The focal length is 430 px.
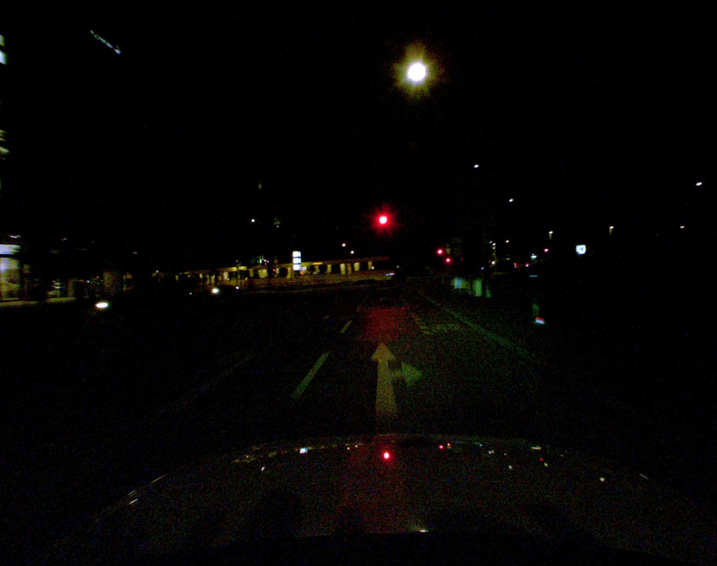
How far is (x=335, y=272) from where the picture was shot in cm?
5605

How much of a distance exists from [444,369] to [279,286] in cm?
5173

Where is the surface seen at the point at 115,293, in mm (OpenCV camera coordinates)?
(-15724, 623, 29902)

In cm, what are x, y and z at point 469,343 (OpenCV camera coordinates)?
(237, 124, 896)

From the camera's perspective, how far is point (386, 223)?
36.8m

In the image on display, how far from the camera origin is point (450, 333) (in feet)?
34.4

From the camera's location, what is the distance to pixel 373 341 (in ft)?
31.6

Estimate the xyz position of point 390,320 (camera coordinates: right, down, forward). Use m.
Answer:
(1.12, 1.17, 13.78)

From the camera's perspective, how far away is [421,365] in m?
7.04

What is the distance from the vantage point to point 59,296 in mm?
30987

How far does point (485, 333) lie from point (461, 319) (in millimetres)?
2729

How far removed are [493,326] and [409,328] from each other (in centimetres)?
222

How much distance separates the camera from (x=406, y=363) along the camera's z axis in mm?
7208

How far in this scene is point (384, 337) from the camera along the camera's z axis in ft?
33.0

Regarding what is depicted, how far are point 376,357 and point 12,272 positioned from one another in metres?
28.9

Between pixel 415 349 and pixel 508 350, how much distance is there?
5.79 ft

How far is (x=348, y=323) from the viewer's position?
43.1 feet
